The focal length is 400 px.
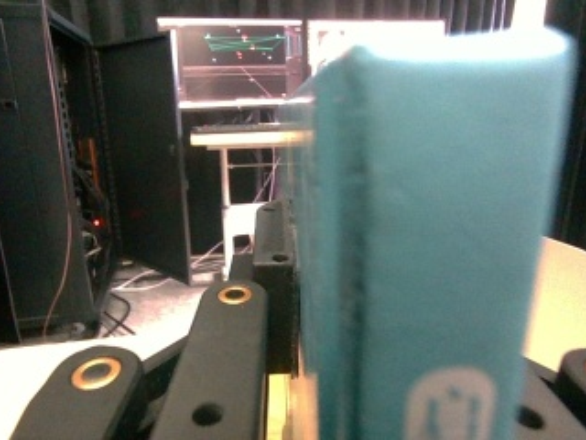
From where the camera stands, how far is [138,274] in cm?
208.1

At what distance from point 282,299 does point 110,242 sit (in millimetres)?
2029

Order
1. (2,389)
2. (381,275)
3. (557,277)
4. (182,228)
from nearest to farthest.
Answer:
(381,275), (557,277), (2,389), (182,228)

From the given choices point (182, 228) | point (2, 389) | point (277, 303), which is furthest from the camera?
point (182, 228)

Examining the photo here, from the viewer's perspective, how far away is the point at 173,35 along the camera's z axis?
1486 mm

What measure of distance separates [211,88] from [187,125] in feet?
0.67

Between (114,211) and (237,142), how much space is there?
2.873ft

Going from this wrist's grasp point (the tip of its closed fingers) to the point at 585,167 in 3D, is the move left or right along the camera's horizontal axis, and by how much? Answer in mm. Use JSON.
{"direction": "right", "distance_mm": 947}

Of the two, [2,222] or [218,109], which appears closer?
[2,222]

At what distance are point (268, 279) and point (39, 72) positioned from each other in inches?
59.14

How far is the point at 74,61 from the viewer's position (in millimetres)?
1784

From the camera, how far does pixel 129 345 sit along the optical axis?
1.476ft

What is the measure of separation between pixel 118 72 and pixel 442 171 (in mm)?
1990

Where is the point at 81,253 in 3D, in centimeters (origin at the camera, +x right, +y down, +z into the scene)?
(-78.4, 12.6, 143.4)

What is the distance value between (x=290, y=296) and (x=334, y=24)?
2033 millimetres

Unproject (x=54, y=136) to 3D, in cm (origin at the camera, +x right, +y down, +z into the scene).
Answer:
(-80.8, -28.2, 130.2)

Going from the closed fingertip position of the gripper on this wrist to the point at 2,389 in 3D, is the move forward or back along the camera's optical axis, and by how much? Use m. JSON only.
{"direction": "forward", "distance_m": 0.262}

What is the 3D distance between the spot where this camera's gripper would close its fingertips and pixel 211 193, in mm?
2019

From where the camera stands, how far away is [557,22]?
1.30m

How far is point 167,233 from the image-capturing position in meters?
1.73

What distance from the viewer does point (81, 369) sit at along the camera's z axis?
62mm

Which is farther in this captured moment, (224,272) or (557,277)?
(224,272)

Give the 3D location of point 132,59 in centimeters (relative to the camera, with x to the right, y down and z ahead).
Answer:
(-68.0, -68.0, 165.1)

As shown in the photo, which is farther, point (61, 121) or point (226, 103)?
point (226, 103)

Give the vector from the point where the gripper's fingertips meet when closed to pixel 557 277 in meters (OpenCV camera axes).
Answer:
(0.183, 0.033, 0.174)

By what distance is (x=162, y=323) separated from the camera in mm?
1650

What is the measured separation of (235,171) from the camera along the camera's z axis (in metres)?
2.08
